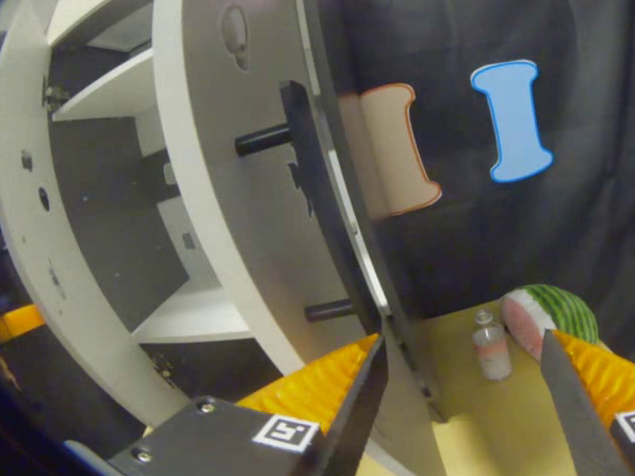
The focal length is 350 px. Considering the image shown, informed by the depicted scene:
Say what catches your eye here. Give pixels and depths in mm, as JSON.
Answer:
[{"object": "small bottle", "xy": [492, 350], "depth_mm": 546}, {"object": "watermelon", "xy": [556, 314], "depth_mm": 503}]

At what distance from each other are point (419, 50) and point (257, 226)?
656 millimetres

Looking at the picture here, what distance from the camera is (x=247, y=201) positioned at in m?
0.153

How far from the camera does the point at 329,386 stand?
4.32 inches

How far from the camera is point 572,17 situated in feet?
1.449

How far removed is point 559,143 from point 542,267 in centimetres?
36.8

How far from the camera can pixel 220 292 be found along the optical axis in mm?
721

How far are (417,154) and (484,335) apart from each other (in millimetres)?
441

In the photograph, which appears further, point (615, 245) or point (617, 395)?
point (615, 245)

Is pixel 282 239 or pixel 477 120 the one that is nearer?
pixel 282 239

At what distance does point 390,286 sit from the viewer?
403 millimetres

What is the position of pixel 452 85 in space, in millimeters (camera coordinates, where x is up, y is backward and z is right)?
(362, -607, 260)

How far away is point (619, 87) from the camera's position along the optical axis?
1.460 ft

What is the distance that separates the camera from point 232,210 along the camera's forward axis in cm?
13.9

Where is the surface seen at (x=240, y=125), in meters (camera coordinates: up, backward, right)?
(0.058, -0.157, -0.041)

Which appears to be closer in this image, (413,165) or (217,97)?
(217,97)

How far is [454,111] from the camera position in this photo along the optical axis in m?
0.629

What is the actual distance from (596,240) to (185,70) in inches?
36.25
